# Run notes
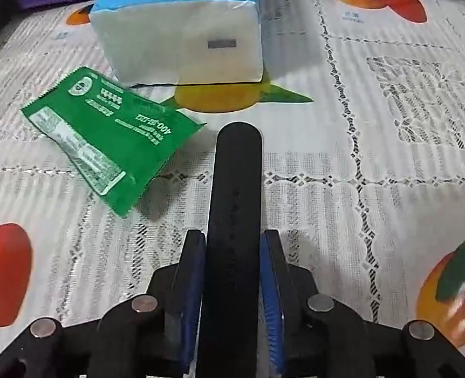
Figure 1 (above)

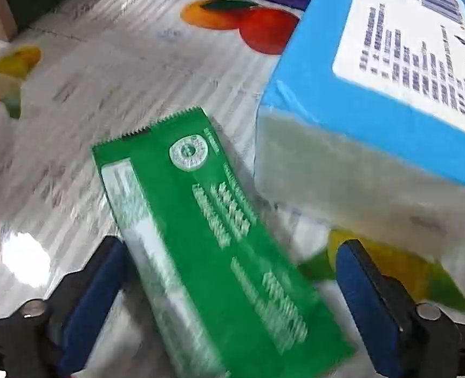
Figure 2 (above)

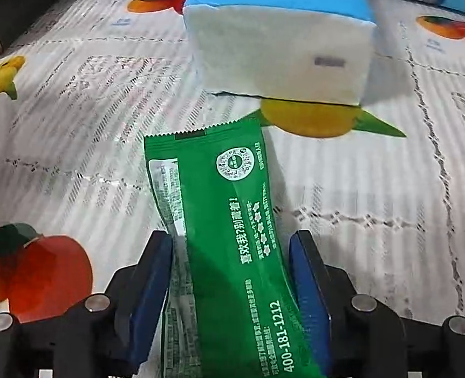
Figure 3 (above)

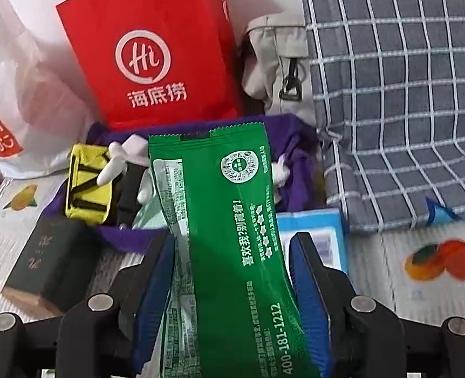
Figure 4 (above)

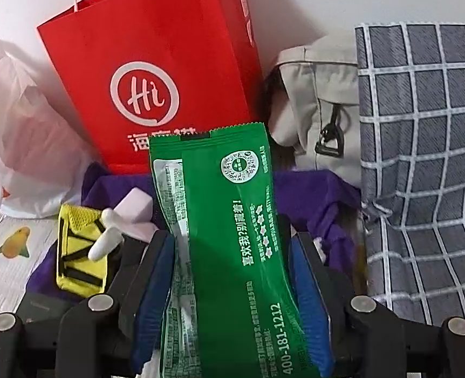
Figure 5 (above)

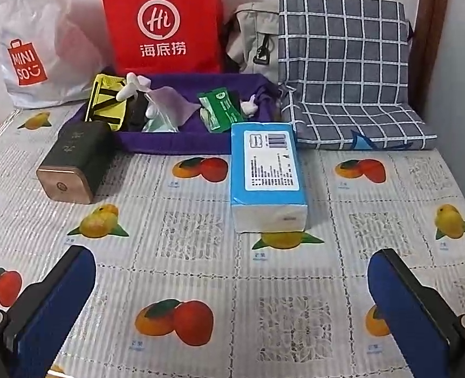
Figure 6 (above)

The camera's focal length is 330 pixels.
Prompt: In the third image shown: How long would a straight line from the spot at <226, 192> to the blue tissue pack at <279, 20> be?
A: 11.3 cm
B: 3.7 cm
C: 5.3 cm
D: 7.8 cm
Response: D

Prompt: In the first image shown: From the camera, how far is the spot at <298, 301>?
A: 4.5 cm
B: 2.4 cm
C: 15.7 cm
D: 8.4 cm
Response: D

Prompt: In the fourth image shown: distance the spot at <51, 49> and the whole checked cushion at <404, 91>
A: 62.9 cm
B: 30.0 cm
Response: A

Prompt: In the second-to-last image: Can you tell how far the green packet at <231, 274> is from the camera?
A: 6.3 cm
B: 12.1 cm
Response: B

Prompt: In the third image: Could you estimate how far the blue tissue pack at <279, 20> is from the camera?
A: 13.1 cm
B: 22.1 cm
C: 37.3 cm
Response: A

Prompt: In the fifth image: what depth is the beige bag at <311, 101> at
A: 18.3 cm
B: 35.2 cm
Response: B

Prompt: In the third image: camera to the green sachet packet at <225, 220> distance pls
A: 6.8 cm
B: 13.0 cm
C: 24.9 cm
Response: B

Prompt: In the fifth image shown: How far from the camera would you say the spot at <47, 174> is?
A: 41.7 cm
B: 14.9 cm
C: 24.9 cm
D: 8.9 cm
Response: A

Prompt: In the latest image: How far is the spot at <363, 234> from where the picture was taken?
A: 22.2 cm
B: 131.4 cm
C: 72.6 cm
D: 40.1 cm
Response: D

